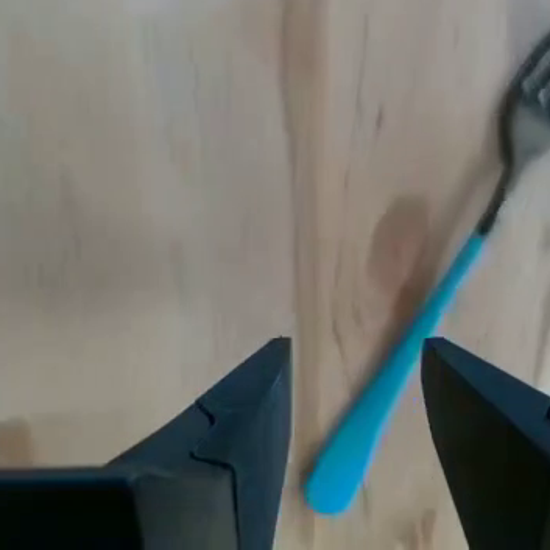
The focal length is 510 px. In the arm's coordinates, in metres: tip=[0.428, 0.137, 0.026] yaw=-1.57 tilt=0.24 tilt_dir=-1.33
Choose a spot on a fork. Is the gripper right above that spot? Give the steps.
Fork: pixel (433, 315)
Going straight down, the gripper lands at: (328, 306)
Error right in the image ≈ 0.029 m
Error up in the image ≈ -0.004 m
Image right, in the arm's axes = (cos(yaw), sin(yaw)) = (cos(-1.57), sin(-1.57)) = (0.001, -1.000)
Image up, in the arm's axes = (-sin(yaw), cos(yaw)) = (1.000, 0.001)
Move = error right · image right + error up · image up = 0.029 · (0.001, -1.000) + (-0.004) · (1.000, 0.001) = (-0.004, -0.029) m
Goal = tip + move = (0.428, 0.137) + (-0.004, -0.029) = (0.424, 0.108) m
Distance to move = √((-0.004)² + (-0.029)²) = 0.029 m
Lined up (within 0.02 m)? 0.029 ≥ 0.02, so no
